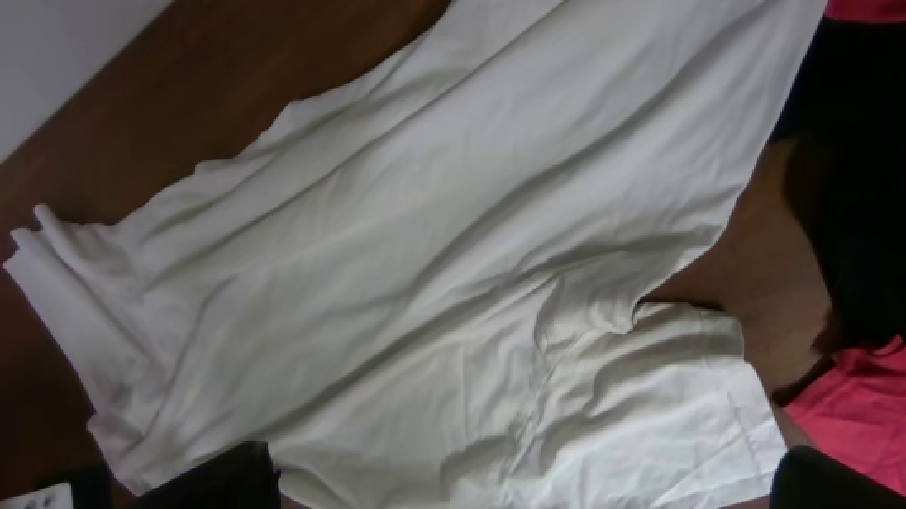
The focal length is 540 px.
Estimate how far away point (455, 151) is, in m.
0.37
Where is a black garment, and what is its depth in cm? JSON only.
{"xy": [890, 103], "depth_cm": 29.1}
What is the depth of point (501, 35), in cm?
35.7
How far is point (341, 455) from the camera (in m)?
0.44
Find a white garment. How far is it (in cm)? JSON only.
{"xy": [354, 303], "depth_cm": 41.6}
